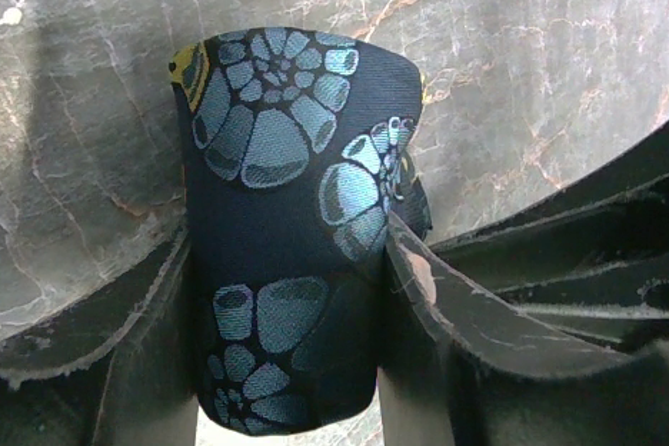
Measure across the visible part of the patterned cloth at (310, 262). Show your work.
Actual size ≈ 7.1 cm
Edges: (291, 28), (324, 423)
Apparent size = √((324 − 291)² + (423 − 28)²) = 396 px
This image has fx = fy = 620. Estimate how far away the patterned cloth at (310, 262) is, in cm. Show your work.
Distance = focal length × actual size / apparent size = 620 × 7.1 / 396 = 11.1 cm
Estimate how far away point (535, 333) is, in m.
0.077
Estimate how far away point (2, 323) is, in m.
0.133
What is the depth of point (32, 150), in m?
0.134
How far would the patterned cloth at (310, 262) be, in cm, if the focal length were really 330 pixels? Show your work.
Distance = focal length × actual size / apparent size = 330 × 7.1 / 396 = 5.9 cm
